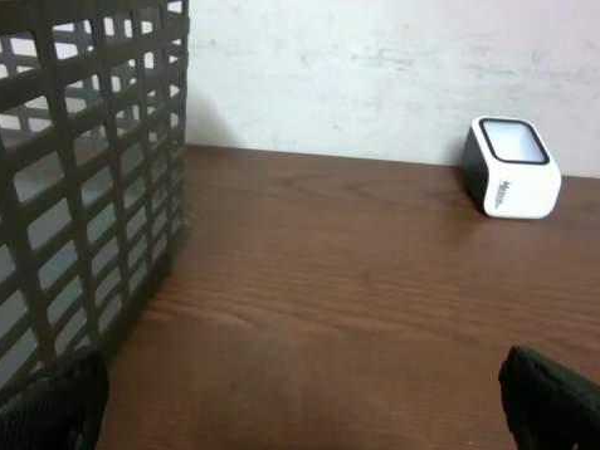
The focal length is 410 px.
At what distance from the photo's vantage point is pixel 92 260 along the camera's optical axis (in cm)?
21.6

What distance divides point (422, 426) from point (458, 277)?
17.0 cm

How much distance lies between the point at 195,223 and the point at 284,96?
0.243m

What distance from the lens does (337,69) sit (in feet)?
1.821

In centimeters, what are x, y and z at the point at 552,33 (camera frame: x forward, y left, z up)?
(51.5, -32.2, 24.5)

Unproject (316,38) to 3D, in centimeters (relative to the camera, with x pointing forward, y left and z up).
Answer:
(53.6, -2.1, 24.6)

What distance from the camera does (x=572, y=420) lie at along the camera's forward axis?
7.1cm

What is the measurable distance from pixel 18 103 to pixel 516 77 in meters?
0.582

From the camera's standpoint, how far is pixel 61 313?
8.16 inches

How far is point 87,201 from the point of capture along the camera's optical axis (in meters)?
0.202

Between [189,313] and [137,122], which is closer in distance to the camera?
[137,122]

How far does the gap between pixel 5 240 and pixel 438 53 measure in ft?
1.756

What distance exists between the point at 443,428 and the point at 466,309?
122 millimetres

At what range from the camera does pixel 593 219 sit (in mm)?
506

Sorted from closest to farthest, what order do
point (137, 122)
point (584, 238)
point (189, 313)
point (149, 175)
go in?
1. point (137, 122)
2. point (149, 175)
3. point (189, 313)
4. point (584, 238)

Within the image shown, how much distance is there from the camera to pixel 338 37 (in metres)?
0.533

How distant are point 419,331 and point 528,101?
0.409 m

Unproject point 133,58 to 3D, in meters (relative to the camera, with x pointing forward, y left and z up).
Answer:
(0.224, 0.091, 0.092)

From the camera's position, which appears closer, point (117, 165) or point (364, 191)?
point (117, 165)

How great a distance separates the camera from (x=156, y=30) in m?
0.246

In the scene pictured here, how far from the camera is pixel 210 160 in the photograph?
22.93 inches

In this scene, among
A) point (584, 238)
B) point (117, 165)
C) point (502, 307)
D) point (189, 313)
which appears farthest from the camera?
point (584, 238)
